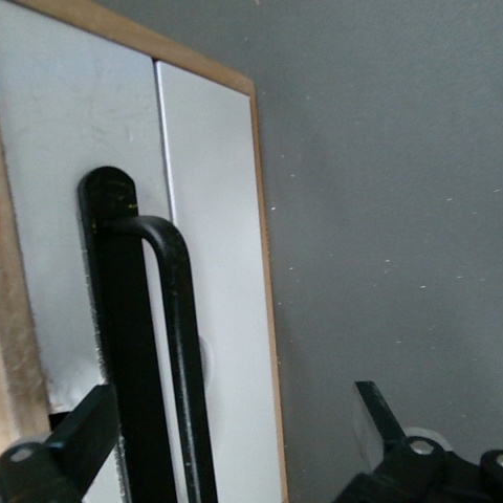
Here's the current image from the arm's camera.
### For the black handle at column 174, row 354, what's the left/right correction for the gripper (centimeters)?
2.4 cm to the left

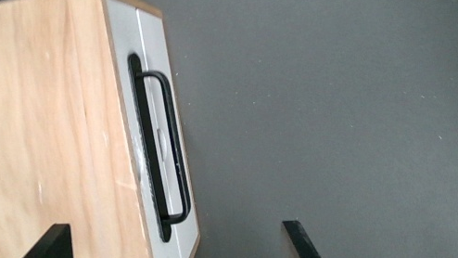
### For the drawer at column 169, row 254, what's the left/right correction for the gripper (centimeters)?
2.5 cm to the left

